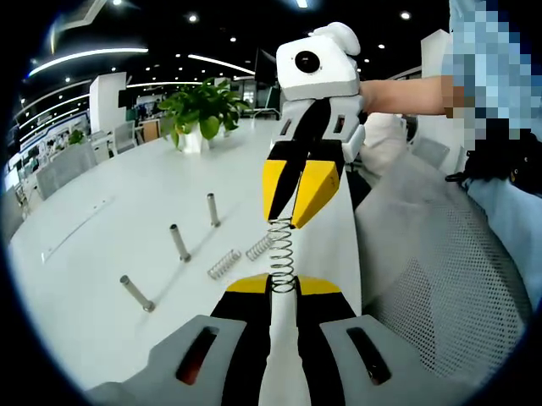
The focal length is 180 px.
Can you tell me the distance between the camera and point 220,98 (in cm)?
55.0

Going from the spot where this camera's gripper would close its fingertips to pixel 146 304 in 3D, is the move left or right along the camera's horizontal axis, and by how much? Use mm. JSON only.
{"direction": "left", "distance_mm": 148}

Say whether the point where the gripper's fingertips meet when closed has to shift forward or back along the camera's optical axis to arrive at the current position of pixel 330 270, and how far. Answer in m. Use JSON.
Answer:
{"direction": "forward", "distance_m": 0.100}

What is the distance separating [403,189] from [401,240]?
0.265 feet

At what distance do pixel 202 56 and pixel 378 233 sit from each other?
20.041 feet

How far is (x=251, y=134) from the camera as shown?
1014 mm

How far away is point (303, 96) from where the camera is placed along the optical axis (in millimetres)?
155

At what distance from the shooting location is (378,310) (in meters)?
0.173

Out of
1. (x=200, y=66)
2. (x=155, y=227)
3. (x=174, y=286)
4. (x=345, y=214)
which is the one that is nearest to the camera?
(x=174, y=286)

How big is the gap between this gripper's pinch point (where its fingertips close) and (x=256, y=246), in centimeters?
12.5

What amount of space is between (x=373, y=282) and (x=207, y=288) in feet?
0.727

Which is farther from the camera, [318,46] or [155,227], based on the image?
[155,227]

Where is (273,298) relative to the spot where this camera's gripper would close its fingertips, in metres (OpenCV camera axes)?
(-0.008, 0.054, 0.064)

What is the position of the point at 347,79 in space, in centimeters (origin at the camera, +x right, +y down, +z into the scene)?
(6.0, -10.1, 12.0)

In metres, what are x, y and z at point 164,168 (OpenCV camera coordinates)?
(-0.378, -0.098, 0.509)

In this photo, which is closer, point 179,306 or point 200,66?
point 179,306

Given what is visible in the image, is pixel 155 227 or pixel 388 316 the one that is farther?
pixel 155 227

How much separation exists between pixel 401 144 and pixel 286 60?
89.2 centimetres

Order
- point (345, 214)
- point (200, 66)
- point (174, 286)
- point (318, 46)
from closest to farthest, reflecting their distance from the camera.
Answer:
1. point (318, 46)
2. point (174, 286)
3. point (345, 214)
4. point (200, 66)

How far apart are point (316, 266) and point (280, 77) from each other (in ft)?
0.740

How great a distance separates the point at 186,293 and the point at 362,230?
0.288 meters

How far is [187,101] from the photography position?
1.692ft

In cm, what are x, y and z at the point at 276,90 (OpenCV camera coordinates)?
(-1.4, -116.2, 168.1)

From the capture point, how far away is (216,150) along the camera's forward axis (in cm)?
69.2

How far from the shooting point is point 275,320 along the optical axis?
15.5 centimetres

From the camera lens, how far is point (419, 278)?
0.490 ft

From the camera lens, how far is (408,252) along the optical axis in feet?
0.608
